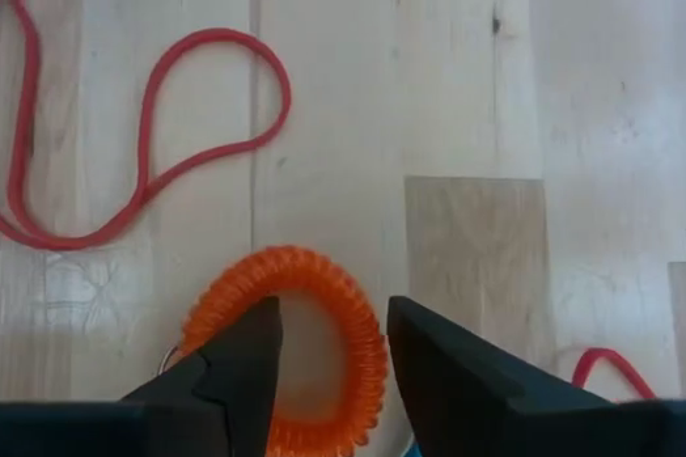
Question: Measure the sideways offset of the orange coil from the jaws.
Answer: left 0.013 m

